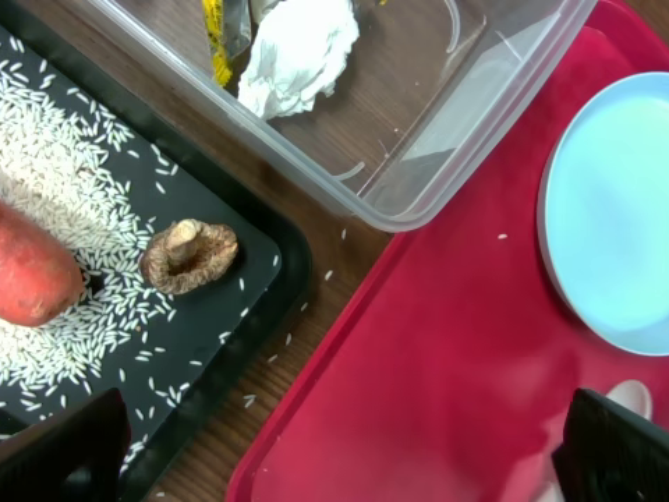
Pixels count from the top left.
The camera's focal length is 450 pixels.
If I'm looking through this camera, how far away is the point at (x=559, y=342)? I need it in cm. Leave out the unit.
29.4

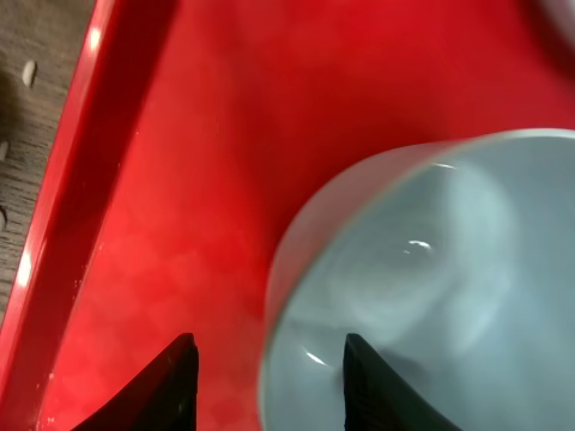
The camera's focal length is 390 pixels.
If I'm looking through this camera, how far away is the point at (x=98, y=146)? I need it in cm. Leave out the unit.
10.0

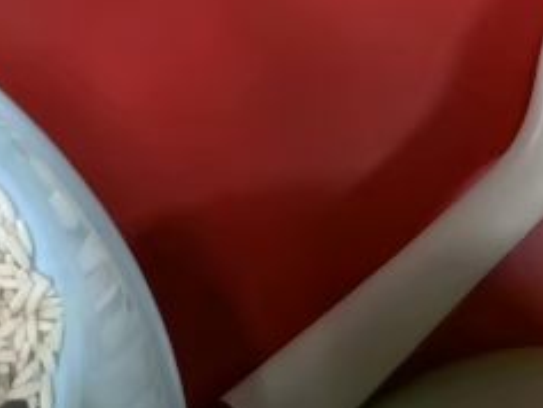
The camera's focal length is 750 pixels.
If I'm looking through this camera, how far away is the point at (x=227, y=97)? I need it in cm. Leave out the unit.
11.7

